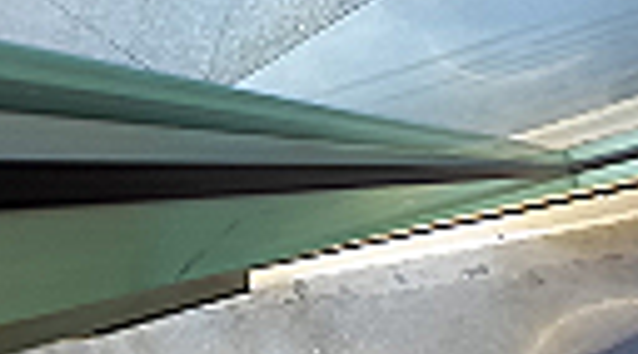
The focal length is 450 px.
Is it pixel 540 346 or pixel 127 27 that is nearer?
pixel 540 346

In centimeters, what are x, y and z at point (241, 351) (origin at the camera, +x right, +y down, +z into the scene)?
(-24.8, 56.2, 144.0)

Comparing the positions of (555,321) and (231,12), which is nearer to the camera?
(555,321)

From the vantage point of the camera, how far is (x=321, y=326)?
1.25m

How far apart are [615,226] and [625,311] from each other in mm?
159

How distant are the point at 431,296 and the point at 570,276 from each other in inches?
11.92

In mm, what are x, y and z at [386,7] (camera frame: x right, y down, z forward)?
(173, -436, 1166)

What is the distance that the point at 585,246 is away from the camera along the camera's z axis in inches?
34.68

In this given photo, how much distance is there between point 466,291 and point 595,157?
470 millimetres

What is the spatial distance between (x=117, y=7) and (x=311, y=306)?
44.71 inches

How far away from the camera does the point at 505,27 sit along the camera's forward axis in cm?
99.3

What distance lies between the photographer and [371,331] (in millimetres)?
1160

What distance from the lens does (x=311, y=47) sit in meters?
1.30

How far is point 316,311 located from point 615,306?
717mm

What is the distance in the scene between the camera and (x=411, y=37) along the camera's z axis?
1123 millimetres

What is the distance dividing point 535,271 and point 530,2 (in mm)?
569

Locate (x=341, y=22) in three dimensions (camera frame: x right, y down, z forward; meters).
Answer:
(0.062, -0.425, 1.246)

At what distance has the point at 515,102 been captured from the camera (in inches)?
38.50

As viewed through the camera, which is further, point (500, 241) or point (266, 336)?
point (266, 336)

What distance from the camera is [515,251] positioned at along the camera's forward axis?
0.96m

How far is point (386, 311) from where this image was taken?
113.5cm
